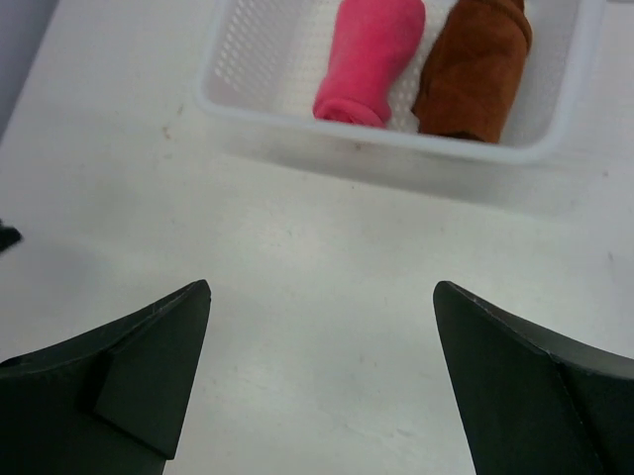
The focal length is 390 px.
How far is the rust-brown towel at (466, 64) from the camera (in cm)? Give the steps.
True size ≈ 9.4 cm
Endpoints: (430, 54), (520, 80)
Size in pixels = √((520 − 430)² + (80 − 54)²) = 94 px
Distance = focal length × true size / size in pixels = 390 × 9.4 / 94 = 39.0 cm
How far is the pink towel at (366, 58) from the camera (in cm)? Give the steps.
True size ≈ 7.9 cm
Endpoints: (331, 49), (404, 68)
Size in pixels = √((404 − 331)² + (68 − 49)²) = 75 px
Distance = focal length × true size / size in pixels = 390 × 7.9 / 75 = 41.1 cm
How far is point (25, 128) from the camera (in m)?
0.60
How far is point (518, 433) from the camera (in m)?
0.09
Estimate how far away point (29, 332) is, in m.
0.52
